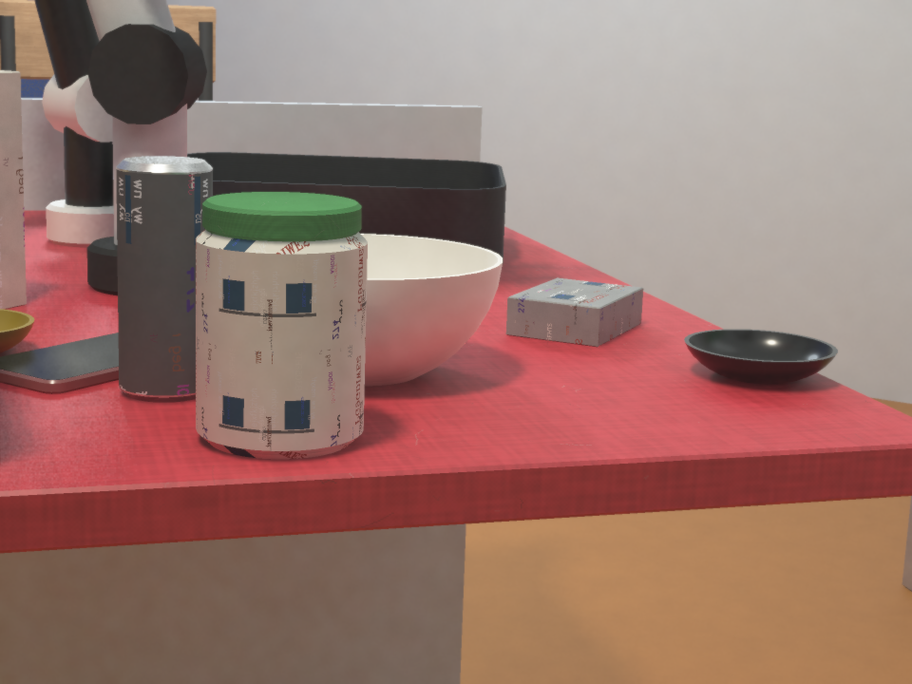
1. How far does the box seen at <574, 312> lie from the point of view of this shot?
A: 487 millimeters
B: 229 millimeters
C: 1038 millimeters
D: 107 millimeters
C
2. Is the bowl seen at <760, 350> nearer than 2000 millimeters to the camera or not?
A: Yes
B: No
A
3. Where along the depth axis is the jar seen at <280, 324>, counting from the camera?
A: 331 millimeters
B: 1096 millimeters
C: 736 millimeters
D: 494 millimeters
C
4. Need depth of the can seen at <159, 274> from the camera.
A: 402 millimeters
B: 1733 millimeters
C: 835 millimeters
C
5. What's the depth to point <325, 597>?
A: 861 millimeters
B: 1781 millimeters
B
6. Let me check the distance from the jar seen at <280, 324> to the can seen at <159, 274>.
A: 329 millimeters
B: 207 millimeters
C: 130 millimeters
C
